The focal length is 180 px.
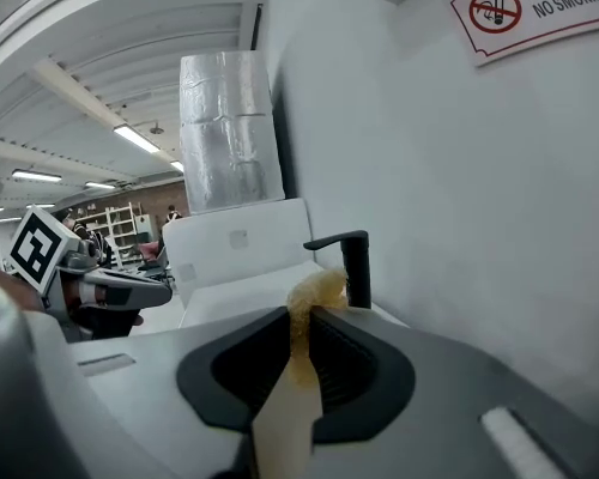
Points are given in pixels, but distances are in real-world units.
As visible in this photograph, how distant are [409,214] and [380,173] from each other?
3.65 inches

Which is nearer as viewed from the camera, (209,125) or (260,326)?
(260,326)

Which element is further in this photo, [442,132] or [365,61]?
[365,61]

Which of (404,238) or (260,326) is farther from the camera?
(404,238)

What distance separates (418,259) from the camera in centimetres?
25.9

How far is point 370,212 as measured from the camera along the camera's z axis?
0.342 metres

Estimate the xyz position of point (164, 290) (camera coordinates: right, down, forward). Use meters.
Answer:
(-0.157, 0.063, 0.183)

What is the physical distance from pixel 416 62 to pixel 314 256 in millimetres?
601

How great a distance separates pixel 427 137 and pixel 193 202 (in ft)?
2.178

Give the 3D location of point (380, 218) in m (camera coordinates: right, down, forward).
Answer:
(0.153, -0.037, 0.321)

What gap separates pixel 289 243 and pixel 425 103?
0.542 m

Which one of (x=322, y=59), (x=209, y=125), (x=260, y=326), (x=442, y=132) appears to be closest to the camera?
(x=260, y=326)

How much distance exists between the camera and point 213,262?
56.8 centimetres

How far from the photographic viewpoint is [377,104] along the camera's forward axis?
246 mm

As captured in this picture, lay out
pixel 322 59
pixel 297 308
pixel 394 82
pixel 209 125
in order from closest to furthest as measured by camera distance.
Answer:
pixel 297 308
pixel 394 82
pixel 322 59
pixel 209 125

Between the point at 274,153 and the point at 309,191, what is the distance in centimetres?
20.7

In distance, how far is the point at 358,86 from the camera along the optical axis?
0.266 meters

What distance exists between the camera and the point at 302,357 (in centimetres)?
11.2

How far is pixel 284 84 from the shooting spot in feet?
1.896

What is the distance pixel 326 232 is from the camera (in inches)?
21.15

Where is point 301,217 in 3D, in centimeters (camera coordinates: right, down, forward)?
(0.6, -7.8, 63.2)

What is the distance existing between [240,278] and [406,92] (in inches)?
25.45

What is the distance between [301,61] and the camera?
0.419m
